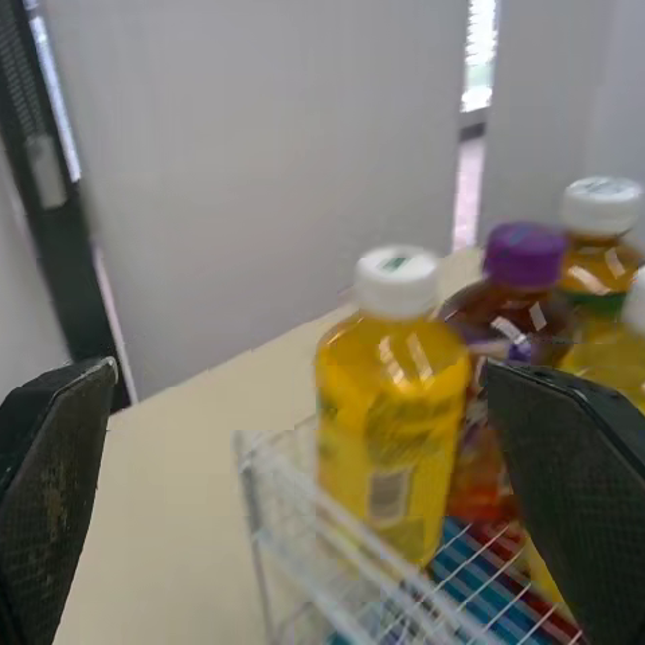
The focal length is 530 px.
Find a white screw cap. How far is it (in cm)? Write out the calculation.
Location: (395, 276)
Edges: (355, 282), (437, 282)
Span in the image = 437 - 355 = 82 px
Real span: about 3.1 cm
Depth = focal length * real span / span in the image = 530 * 3.1 / 82 = 20.0 cm
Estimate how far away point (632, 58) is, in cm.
80.4
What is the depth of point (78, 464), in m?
0.081
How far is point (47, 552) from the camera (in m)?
0.069
